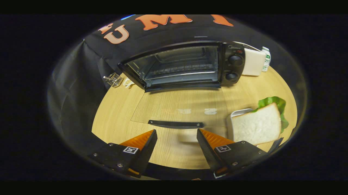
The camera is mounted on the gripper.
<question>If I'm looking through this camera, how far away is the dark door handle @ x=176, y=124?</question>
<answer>The dark door handle @ x=176, y=124 lies at roughly 0.257 meters from the camera.</answer>
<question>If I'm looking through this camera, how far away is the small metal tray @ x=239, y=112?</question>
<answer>The small metal tray @ x=239, y=112 lies at roughly 0.195 meters from the camera.</answer>
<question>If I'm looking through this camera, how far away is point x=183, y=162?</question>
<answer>Point x=183, y=162 lies at roughly 0.189 meters from the camera.</answer>
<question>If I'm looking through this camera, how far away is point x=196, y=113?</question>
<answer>Point x=196, y=113 lies at roughly 0.260 meters from the camera.</answer>
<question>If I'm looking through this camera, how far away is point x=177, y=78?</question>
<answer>Point x=177, y=78 lies at roughly 0.335 meters from the camera.</answer>
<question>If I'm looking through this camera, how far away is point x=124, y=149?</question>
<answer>Point x=124, y=149 lies at roughly 0.067 meters from the camera.</answer>
